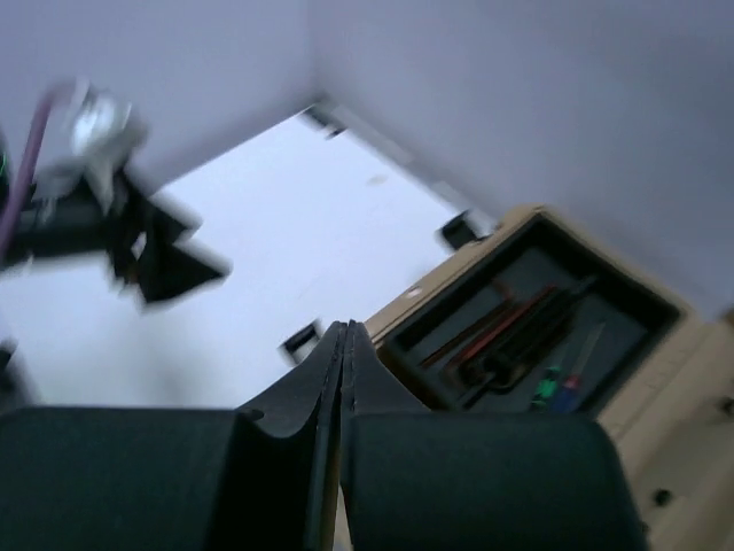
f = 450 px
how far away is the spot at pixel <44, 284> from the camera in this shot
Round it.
75 centimetres
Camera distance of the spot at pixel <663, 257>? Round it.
59 centimetres
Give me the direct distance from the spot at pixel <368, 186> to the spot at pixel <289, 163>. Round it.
17 centimetres
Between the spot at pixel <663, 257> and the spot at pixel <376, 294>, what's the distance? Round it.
40 centimetres
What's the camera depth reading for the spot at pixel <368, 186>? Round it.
86 centimetres
